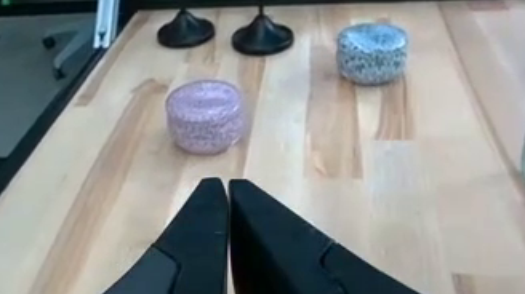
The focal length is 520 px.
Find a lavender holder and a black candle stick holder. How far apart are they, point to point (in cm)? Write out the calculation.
Lavender holder: pixel (205, 103), depth ≈ 41.1 cm
Black candle stick holder: pixel (264, 39), depth ≈ 55.8 cm
Offset in the image plane ≈ 10.0 cm
Depth offset = 55.8 − 41.1 = 14.7 cm
Distance = √(offset in the image plane² + depth offset²) = √(10.0² + 14.7²) = 17.8 cm
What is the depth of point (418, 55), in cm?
51.2
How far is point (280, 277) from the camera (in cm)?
6.8
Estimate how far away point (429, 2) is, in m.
0.615
